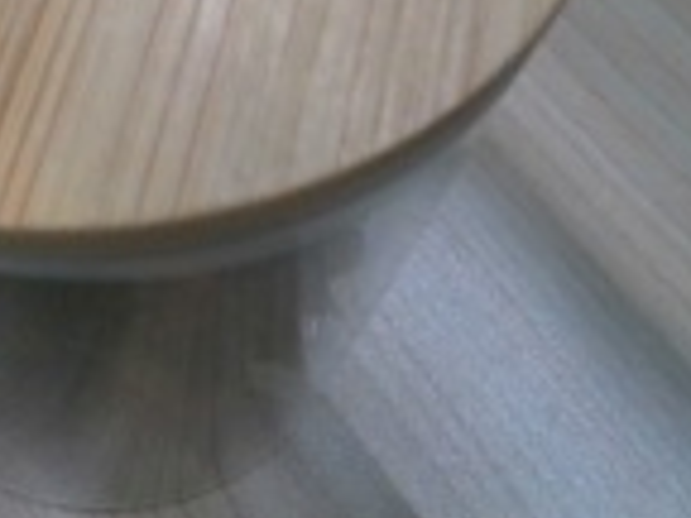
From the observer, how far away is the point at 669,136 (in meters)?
0.163

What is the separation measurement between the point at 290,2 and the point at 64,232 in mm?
18

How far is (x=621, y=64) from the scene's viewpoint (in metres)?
0.167

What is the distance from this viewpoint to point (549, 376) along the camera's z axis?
0.145 m

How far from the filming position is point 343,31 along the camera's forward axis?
2.21 inches

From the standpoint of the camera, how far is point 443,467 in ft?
0.452

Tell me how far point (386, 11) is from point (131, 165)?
1.7 centimetres

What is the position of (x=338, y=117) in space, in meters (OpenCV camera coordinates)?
(-0.001, -0.007, 0.054)

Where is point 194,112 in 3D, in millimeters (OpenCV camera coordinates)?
(-8, -7, 53)

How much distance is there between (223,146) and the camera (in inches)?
2.05

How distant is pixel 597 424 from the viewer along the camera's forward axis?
14.4cm

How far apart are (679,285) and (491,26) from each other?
0.342ft

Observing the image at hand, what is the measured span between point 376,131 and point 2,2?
0.069 feet

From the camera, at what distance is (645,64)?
168mm

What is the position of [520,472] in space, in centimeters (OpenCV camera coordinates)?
(2.1, 2.7, 13.9)

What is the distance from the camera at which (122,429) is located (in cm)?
9.0
